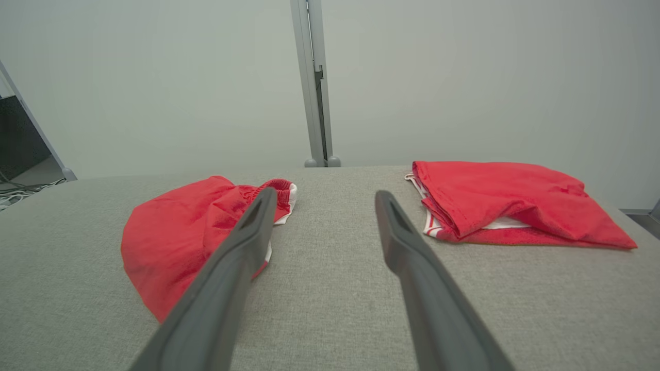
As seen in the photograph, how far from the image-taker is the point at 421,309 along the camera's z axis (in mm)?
64

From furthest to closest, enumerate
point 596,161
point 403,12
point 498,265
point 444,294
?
point 596,161
point 403,12
point 498,265
point 444,294

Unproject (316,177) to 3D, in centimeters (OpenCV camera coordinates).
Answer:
(-1.9, -0.8, 42.5)

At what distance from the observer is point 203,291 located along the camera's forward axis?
0.201ft

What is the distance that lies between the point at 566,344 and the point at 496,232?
110 mm

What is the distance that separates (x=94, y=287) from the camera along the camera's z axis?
0.256 m

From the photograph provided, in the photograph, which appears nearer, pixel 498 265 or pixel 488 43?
pixel 498 265

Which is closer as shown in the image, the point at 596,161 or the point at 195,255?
the point at 195,255

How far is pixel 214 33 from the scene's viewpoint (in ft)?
1.990

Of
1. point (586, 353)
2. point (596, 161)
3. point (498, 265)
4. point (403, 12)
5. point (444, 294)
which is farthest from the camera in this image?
point (596, 161)

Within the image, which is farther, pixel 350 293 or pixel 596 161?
pixel 596 161

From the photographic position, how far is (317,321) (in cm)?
20.8

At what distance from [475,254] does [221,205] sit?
25.3cm

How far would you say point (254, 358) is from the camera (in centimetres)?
18.9

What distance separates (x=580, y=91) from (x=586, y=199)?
1.575ft

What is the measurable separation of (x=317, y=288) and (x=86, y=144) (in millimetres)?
1043

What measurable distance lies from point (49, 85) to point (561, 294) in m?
1.257

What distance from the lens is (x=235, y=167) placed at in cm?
79.6

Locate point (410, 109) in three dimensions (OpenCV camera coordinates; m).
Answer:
(0.216, -0.189, 0.651)

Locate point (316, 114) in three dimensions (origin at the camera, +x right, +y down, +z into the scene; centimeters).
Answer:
(-3.0, -18.5, 68.4)

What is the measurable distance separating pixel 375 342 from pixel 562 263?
20.2 centimetres

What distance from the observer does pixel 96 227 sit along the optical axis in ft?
1.148

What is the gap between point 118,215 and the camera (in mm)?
372
